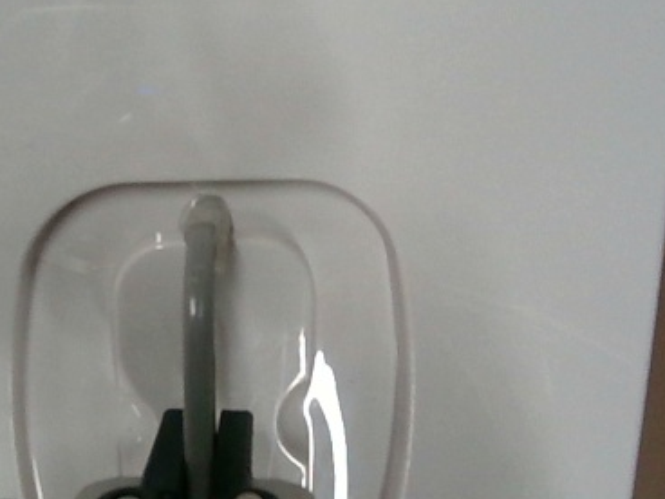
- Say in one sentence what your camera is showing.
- A close view of a glossy pale surface with a rounded, moulded recess, a grey tube-like piece running down it, and dark gripper-like parts at the bottom edge.
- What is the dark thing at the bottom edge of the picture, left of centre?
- Black gripper fingers, apparently yours
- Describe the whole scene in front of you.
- A smooth, shiny whitish-grey panel fills most of the view, with a rounded recess on the left and bright reflections in it. A grey, tube-like piece runs down the recess to between two black prongs at the bottom edge. A strip of brown shows along the right side, beyond the panel's edge.
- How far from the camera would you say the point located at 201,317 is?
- 14.0 centimetres.
